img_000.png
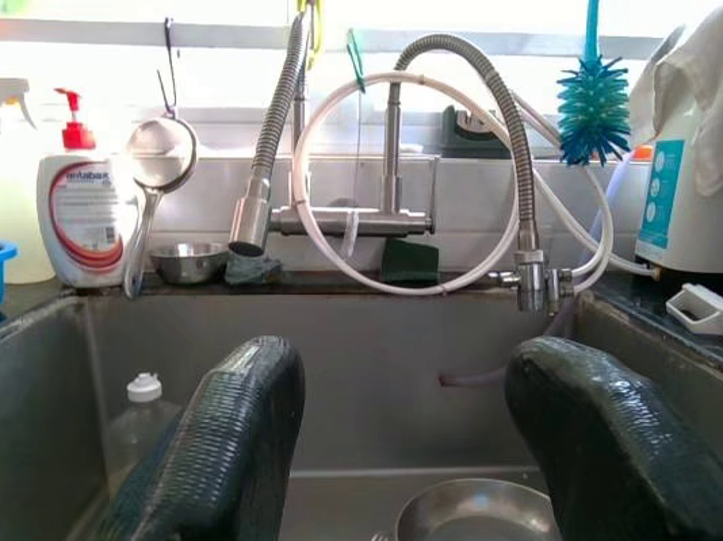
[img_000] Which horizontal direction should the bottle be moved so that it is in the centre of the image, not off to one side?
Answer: Right
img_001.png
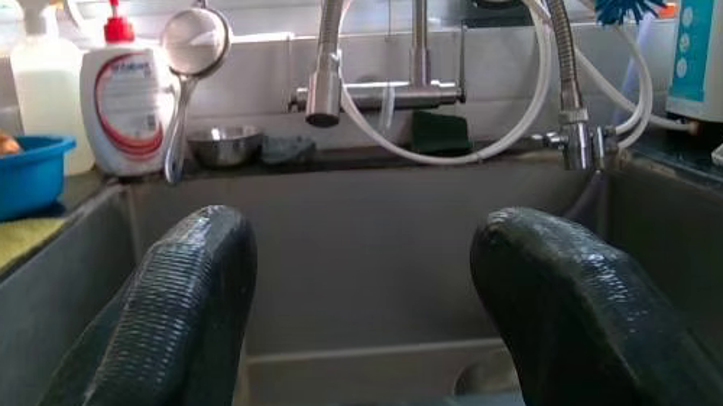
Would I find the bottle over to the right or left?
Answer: Left
